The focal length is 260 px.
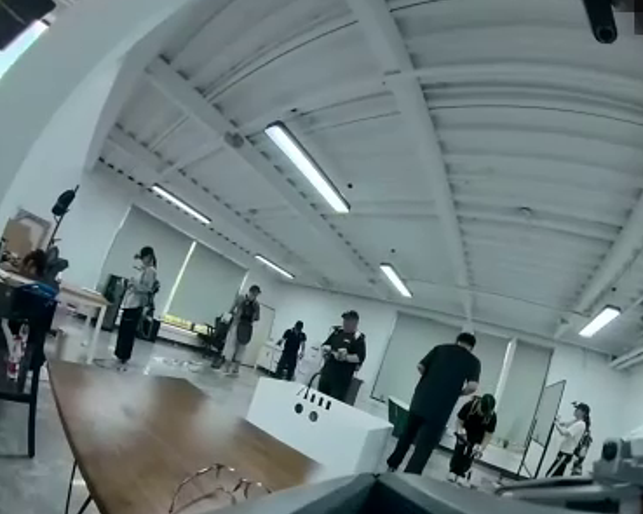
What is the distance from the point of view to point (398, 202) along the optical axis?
9.967 feet

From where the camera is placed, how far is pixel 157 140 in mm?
3617

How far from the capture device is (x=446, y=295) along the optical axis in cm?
424.3

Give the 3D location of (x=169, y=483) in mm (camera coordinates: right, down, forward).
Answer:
(-313, 394, 353)

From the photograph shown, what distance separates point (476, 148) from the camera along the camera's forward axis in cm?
194.0

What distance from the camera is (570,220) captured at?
188.5 centimetres

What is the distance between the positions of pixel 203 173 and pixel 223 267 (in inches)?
89.07

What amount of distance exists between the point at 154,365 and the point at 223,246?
274.2 cm

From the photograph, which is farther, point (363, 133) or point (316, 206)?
point (316, 206)

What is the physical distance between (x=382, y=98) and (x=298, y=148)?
2.572ft

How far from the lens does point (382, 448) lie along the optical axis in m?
2.086

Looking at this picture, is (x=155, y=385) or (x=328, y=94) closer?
(x=155, y=385)

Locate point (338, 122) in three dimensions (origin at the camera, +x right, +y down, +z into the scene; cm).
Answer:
(12.6, -120.4, 238.2)

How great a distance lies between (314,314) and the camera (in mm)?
5392

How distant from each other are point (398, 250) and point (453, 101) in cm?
244.3

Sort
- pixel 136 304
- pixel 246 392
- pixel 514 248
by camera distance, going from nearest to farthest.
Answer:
pixel 514 248 → pixel 136 304 → pixel 246 392

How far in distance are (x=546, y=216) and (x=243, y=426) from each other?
113.67 inches

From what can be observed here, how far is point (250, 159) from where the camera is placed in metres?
3.031

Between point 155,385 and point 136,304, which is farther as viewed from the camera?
point 136,304

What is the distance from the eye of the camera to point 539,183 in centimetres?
184.1

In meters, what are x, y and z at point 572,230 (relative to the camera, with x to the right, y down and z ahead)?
(2.319, -0.427, 1.914)

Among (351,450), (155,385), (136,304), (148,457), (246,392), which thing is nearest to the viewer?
(148,457)

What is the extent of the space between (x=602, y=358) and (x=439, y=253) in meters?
3.530
